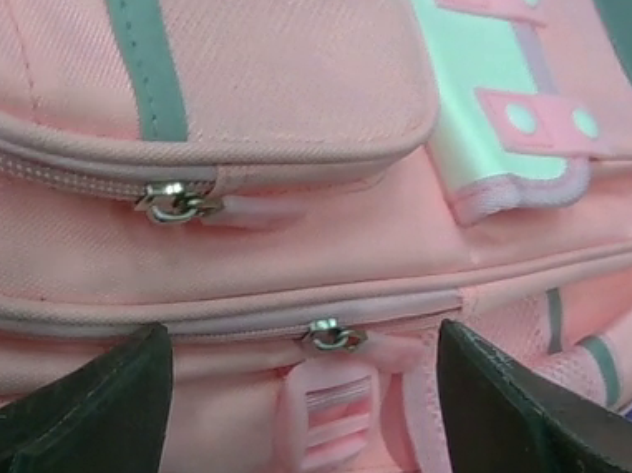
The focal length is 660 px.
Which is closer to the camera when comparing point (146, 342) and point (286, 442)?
point (146, 342)

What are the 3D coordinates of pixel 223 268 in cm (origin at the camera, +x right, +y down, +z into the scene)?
(-2.2, 0.8, 15.5)

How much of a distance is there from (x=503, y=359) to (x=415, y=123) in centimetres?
7.4

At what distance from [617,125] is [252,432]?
17.9 centimetres

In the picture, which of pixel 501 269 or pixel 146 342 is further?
pixel 501 269

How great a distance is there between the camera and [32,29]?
12.2 centimetres

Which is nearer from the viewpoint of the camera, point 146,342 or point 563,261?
point 146,342

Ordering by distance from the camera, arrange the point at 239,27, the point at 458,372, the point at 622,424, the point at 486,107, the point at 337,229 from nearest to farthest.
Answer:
1. the point at 622,424
2. the point at 458,372
3. the point at 239,27
4. the point at 337,229
5. the point at 486,107

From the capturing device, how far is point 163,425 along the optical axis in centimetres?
13.6

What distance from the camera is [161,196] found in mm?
131

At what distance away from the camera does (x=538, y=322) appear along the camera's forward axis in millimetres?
237

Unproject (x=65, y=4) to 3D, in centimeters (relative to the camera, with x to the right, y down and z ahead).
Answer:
(-4.9, -4.5, 12.7)

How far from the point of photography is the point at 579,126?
0.234 m

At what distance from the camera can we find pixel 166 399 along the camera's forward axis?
0.453ft

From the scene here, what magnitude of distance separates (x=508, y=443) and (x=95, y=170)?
0.087m

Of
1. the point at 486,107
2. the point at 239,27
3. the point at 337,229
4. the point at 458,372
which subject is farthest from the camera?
the point at 486,107

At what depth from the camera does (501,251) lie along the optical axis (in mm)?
217

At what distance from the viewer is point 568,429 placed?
3.24 inches

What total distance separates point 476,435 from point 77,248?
3.49 inches

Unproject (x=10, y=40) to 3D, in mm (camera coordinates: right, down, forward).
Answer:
(-56, -36, 119)

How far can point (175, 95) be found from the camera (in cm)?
13.4

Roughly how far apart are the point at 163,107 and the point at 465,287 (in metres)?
0.115

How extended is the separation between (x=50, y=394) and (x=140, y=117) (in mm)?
57
